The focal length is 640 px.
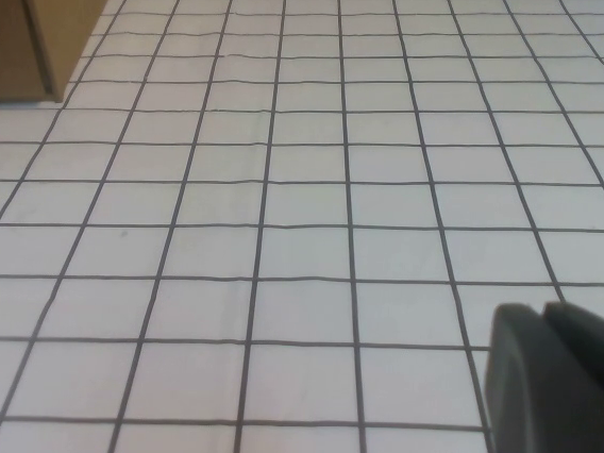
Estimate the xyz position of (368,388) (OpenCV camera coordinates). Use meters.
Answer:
(0.027, 0.067, 0.265)

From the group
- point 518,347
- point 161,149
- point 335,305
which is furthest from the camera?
point 161,149

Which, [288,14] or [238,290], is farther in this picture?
[288,14]

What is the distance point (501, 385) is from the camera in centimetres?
11.0

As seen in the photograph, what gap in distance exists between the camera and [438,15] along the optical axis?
54.2 cm

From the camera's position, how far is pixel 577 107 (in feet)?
1.41

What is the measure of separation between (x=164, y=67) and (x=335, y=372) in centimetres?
29.6

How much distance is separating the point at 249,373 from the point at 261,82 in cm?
25.0

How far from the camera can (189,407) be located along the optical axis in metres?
0.26

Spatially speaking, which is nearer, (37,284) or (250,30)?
(37,284)

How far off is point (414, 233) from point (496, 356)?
0.736ft

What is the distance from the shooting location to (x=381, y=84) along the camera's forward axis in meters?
0.46

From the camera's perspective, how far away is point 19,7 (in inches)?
15.46

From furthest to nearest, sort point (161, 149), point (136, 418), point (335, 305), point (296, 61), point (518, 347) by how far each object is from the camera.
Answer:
point (296, 61), point (161, 149), point (335, 305), point (136, 418), point (518, 347)

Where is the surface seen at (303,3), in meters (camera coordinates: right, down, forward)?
(0.001, -0.194, 0.561)

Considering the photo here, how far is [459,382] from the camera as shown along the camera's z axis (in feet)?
0.88

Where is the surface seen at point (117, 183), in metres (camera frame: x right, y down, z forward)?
(-0.107, -0.025, 0.370)

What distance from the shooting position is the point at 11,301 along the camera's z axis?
303 mm

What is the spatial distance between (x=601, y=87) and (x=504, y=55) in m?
0.07

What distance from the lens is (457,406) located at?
25.9 cm

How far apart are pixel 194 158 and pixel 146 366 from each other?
153 mm

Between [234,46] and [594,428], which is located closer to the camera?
[594,428]

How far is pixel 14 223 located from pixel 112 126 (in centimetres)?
10.1
